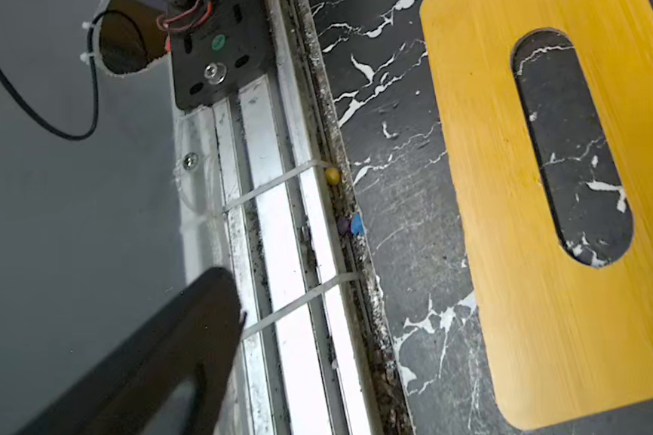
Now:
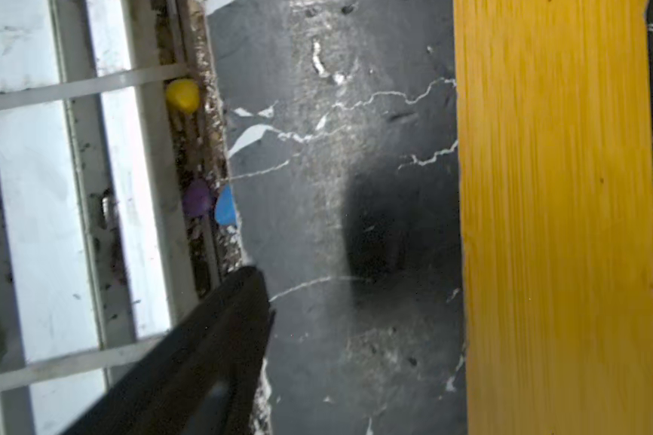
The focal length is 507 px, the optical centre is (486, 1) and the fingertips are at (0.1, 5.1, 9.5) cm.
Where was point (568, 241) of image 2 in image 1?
[498, 171]
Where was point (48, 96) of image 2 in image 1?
[278, 182]
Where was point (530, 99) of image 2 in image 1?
[471, 117]
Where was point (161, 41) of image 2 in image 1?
[322, 153]
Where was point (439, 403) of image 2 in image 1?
[459, 275]
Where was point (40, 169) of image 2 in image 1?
[276, 216]
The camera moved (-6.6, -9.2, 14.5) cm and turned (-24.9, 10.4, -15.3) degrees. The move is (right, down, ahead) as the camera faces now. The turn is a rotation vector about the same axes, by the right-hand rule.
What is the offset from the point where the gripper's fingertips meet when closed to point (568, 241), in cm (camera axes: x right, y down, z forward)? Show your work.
Same point in image 1: (498, 171)
Lens distortion: small
Corrected for the turn = (498, 171) rotated by (24.9, -10.4, 15.3) degrees = (391, -68)
Disparity in y = -68 - 241 = -309 px
Pixels from centre = -68 - 1 = -69 px
Depth = (focal length * move down - pixels from centre * move ahead) / disparity = (507 * (-9.2) - (-69) * 14.5) / (-309) = (-4664.4 - (-1000.5)) / (-309) = -3663.9 / (-309) = 11.9 cm
Right of the camera: about 1.9 cm
Down from the camera: about 5.2 cm
From the fingertips = (right, down, depth) - fingertips = (1.9, 5.2, 11.9) - (0.1, 5.1, 9.5) = (1.8, 0.1, 2.4) cm
Between the fingers? no
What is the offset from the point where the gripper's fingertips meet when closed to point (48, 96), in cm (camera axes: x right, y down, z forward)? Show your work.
Same point in image 1: (278, 182)
Lens distortion: small, but non-square pixels can throw off triangulation
Depth by eye: about 12.8 cm
Right of the camera: about -11.1 cm
Down from the camera: about 2.2 cm
From the fingertips = (right, down, depth) - fingertips = (-11.1, 2.2, 12.8) - (0.1, 5.1, 9.5) = (-11.2, -2.9, 3.3) cm
Between the fingers? no
